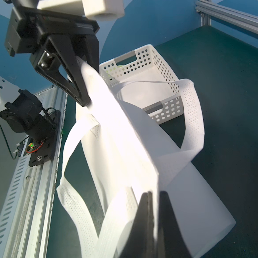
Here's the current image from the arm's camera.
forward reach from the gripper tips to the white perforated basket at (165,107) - 11 inches.
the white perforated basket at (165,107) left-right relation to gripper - Right.
